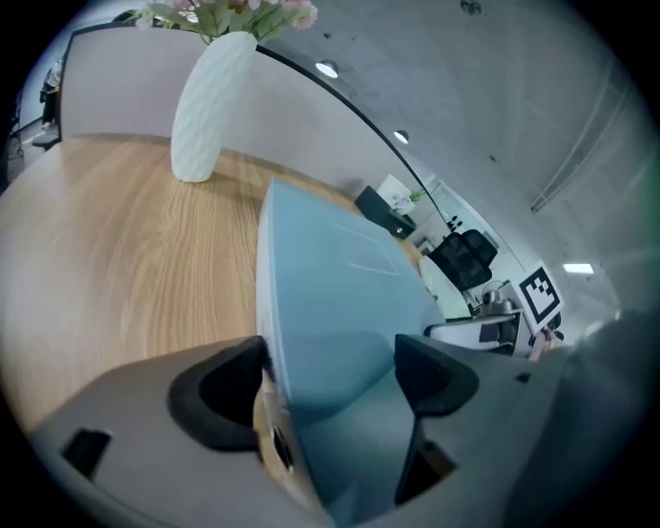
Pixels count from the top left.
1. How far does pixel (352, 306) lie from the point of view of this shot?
9.7 cm
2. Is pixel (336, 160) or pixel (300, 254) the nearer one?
pixel (300, 254)
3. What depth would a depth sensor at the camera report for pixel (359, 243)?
14.2 cm
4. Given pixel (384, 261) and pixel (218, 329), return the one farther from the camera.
pixel (384, 261)
